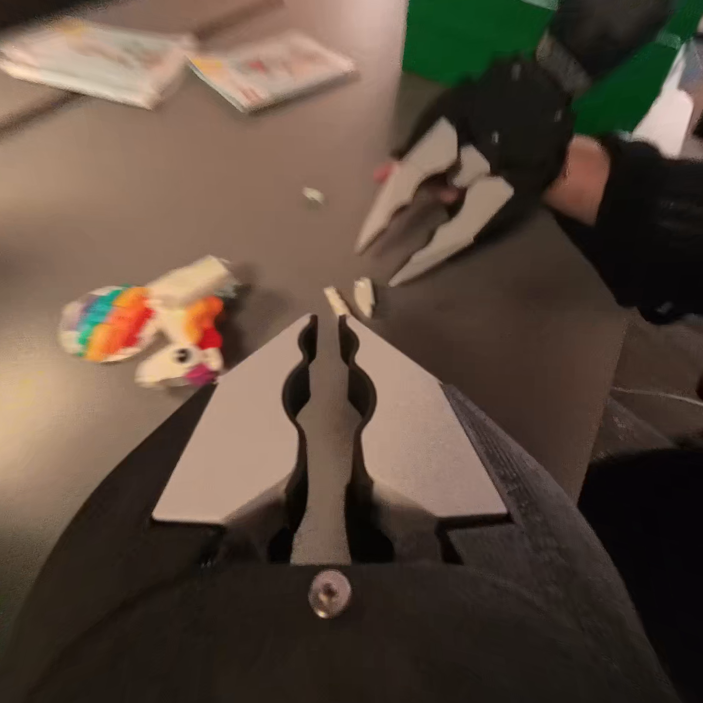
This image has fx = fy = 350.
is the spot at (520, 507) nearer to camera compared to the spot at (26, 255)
Yes
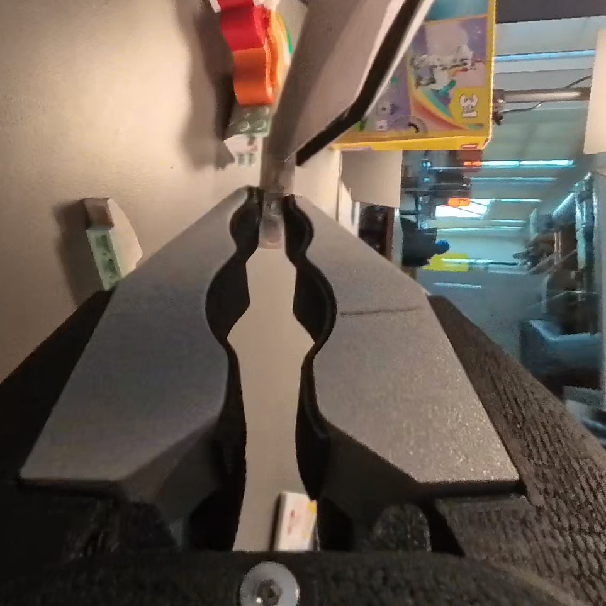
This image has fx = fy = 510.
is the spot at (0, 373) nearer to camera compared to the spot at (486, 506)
No
